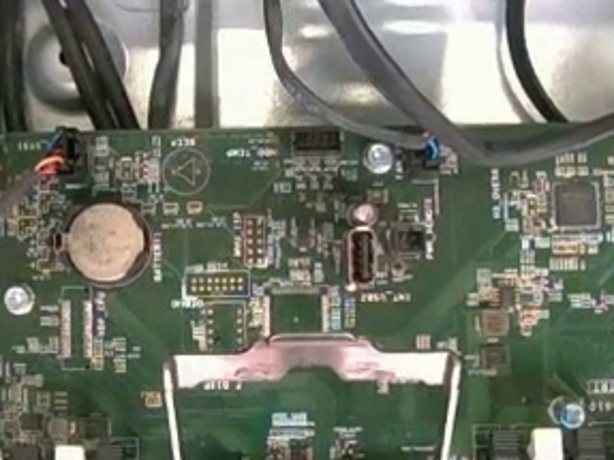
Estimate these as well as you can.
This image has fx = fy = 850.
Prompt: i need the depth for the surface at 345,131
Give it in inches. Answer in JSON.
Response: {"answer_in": 8.9}

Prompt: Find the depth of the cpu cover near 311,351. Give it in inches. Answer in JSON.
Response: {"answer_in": 8.4}

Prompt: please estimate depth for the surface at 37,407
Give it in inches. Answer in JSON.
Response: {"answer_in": 8.5}

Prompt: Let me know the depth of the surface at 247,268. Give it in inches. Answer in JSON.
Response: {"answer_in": 8.7}

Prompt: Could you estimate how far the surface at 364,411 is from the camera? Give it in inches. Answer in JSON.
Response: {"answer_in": 8.6}

